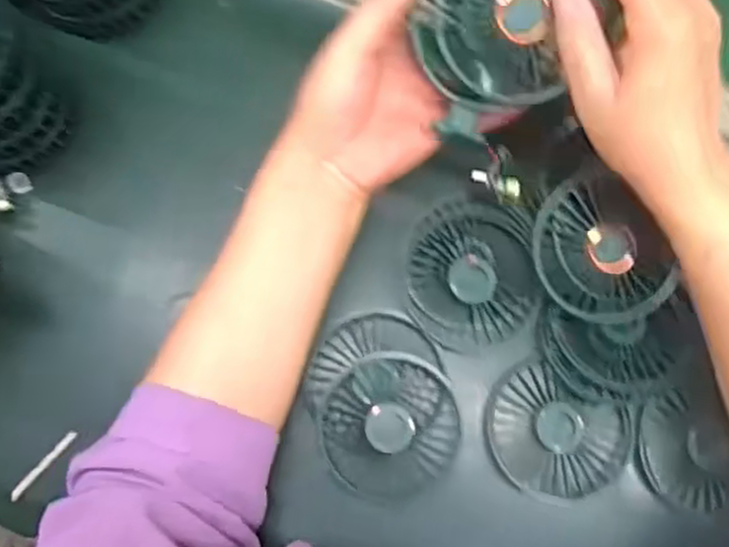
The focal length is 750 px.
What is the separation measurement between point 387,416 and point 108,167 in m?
0.257

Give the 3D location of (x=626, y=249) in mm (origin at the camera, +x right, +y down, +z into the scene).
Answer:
(154, -14, 437)

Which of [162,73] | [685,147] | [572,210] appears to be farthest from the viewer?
[162,73]

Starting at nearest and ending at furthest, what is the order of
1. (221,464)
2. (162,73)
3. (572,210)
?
1. (221,464)
2. (572,210)
3. (162,73)

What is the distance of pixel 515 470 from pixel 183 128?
0.327 meters

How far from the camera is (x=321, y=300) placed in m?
0.421

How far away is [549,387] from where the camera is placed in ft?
1.545

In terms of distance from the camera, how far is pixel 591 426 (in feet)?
1.541

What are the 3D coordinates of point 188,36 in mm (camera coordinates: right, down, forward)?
(-121, -163, 515)

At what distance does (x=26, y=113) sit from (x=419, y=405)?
296 millimetres

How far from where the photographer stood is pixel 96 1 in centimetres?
47.0

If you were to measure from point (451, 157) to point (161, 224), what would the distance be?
0.223 metres

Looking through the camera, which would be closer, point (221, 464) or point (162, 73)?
point (221, 464)

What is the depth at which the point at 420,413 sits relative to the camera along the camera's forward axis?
46.8 centimetres

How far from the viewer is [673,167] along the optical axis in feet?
1.145

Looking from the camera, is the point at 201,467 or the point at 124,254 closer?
the point at 201,467

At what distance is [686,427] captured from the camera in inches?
18.06

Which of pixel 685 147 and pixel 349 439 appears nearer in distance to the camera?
pixel 685 147

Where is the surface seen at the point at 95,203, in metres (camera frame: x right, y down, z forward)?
(-0.187, -0.048, 0.519)

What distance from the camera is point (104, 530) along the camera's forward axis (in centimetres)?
34.1

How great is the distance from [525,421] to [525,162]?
16.2 centimetres

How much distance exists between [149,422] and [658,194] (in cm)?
28.4

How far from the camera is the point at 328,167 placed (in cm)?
39.7
